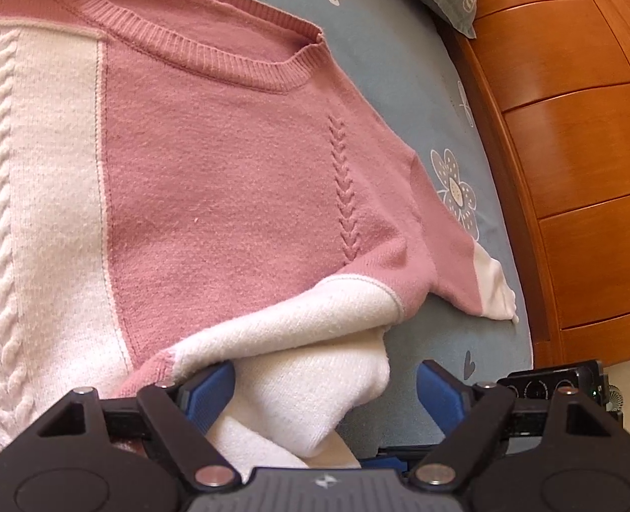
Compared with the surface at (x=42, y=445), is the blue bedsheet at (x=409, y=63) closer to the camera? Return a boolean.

false

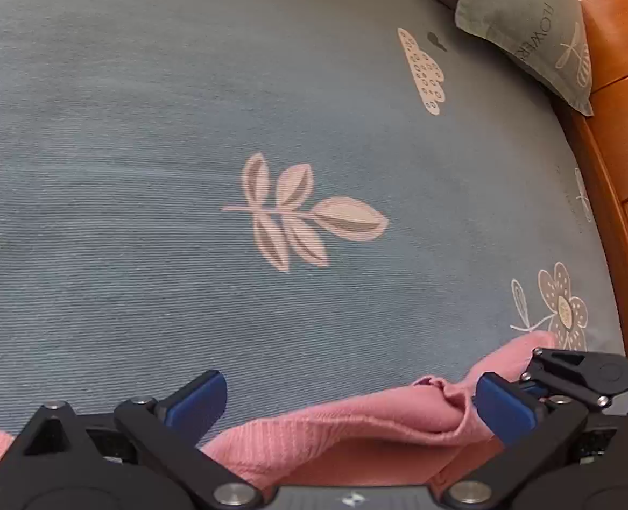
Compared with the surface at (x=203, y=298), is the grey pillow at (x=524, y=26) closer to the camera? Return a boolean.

false

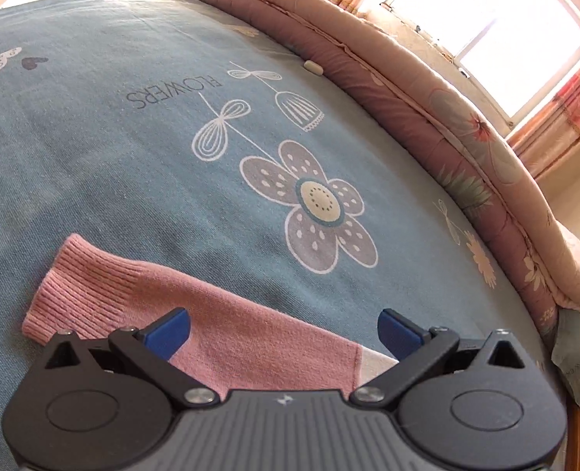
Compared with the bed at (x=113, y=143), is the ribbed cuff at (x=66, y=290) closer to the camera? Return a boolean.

true

